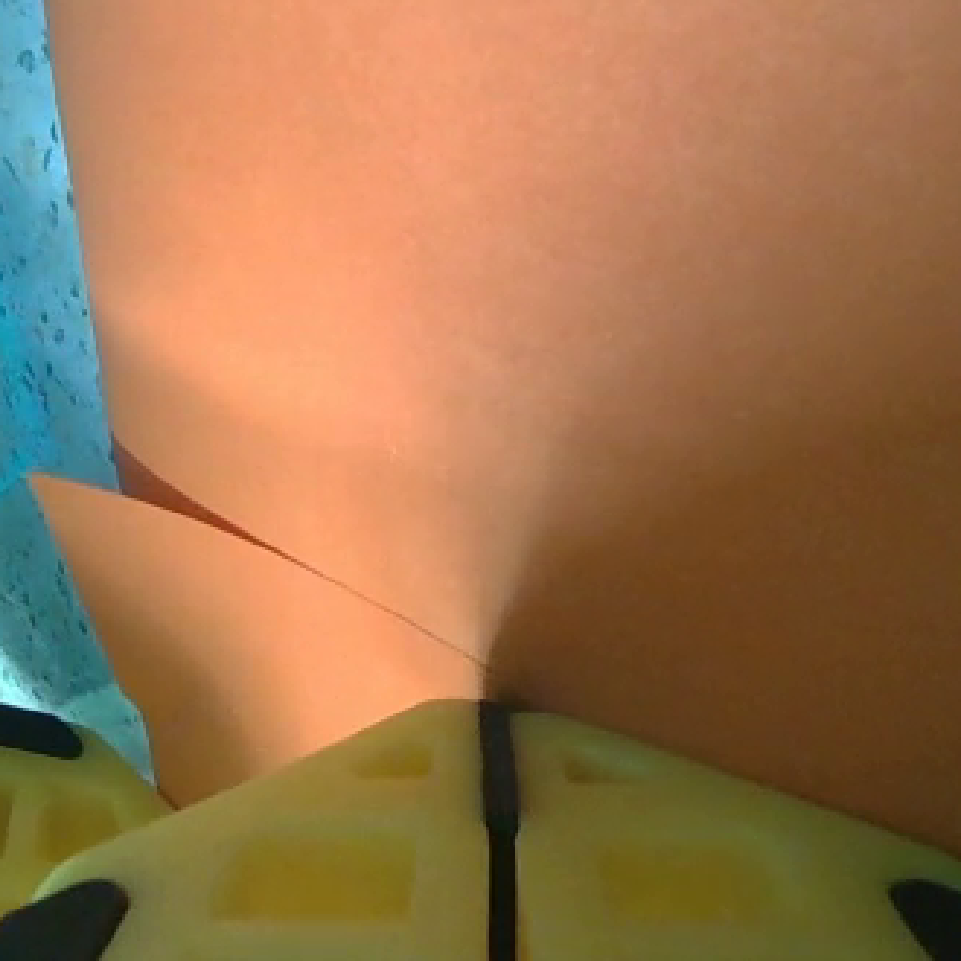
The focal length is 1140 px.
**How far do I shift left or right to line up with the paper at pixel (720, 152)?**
That's 0.011 m right.

